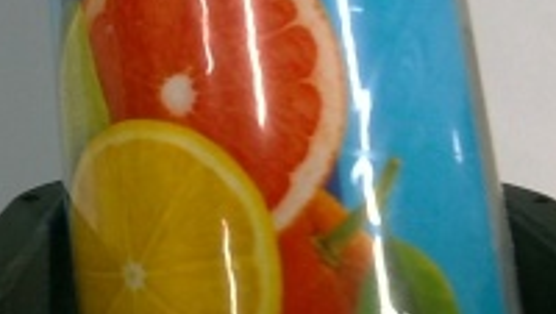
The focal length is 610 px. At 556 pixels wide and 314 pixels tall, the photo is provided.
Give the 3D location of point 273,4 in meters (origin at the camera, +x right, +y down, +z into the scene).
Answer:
(-0.001, -0.017, 0.070)

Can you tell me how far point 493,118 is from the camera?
315mm

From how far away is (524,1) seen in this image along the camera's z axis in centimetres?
34.1

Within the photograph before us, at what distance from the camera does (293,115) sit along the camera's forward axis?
6.7cm

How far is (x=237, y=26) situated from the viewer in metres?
0.07

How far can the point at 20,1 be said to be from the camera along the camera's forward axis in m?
0.20

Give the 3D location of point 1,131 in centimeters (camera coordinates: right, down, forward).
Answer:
(-9.1, -0.8, 19.1)

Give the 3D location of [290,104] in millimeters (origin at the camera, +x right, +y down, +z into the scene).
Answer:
(1, -6, 67)

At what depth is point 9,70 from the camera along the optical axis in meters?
0.20

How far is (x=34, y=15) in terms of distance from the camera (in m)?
0.20

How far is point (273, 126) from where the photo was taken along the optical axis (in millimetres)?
67

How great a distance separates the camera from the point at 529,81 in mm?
333
